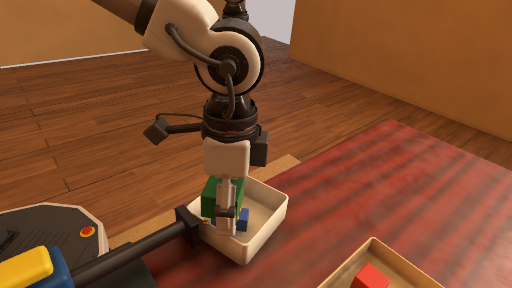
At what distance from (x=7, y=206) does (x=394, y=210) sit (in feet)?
5.80

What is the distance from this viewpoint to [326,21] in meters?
3.38

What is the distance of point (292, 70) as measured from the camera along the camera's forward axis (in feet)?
11.69

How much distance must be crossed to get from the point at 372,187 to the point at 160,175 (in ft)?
4.59

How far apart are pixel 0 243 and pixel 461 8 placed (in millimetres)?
3265

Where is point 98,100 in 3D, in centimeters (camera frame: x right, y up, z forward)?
(-135.8, 37.5, 249.6)

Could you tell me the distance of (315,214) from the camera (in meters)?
0.53

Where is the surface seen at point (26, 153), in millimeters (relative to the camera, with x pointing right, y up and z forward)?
(-1440, -60, 1817)

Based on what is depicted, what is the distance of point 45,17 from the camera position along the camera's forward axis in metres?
3.01

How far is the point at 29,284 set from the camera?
0.950 ft

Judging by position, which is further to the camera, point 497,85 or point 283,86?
point 283,86

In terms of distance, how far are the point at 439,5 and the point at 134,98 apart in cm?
278.7

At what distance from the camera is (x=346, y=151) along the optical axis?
71.5cm

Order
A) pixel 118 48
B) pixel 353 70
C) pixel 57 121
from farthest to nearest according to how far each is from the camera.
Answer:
pixel 118 48
pixel 353 70
pixel 57 121

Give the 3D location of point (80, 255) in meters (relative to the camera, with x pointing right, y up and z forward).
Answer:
(-0.583, -0.371, 0.962)

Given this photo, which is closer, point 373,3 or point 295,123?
point 295,123

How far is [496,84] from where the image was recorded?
237.7cm

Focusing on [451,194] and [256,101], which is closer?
[451,194]

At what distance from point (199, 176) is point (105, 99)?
1364 millimetres

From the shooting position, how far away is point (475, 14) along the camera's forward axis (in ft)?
7.68

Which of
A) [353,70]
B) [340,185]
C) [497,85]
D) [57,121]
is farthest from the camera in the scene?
[353,70]

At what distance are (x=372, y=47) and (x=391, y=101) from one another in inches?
24.08

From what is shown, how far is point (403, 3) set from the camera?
2712 mm
